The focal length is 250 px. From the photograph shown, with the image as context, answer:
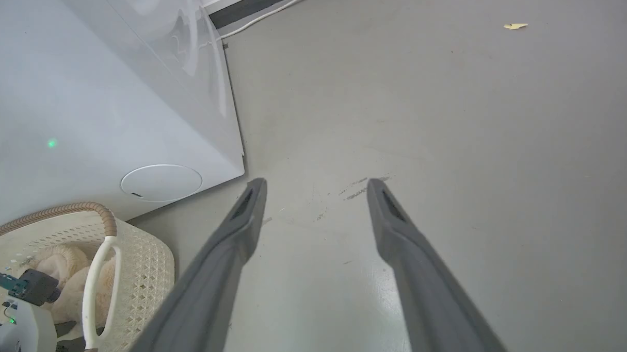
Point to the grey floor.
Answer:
[445, 143]

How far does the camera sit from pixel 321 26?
65.7 cm

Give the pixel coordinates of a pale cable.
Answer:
(285, 6)

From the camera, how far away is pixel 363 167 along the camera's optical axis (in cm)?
47.2

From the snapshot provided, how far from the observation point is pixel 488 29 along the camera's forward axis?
54.6 cm

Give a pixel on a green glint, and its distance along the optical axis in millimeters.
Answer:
(51, 143), 272 millimeters

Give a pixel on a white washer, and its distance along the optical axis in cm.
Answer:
[84,117], 26.0 cm

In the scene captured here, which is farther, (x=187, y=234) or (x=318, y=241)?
(x=187, y=234)

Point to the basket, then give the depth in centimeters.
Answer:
(150, 267), 34.4 centimeters

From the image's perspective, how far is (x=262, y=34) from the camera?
2.275 feet

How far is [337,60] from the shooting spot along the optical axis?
0.596m

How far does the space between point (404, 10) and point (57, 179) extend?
0.766m

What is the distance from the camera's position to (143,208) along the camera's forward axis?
1.475ft

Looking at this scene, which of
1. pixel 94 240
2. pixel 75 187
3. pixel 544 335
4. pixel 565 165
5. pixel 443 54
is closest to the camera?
pixel 544 335

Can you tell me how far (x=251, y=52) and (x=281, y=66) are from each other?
117 mm

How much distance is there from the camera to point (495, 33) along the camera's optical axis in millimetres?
537

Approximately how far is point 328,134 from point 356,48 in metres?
0.246

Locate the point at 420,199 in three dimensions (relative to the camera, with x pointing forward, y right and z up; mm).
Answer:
(424, 176, -39)

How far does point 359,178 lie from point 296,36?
44.2cm

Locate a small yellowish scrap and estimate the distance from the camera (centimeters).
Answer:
[515, 26], 53.6 centimeters

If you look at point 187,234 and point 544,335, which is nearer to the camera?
point 544,335

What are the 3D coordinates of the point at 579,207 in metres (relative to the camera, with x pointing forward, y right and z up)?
(0.365, 0.393, -0.048)

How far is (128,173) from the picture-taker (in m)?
0.358
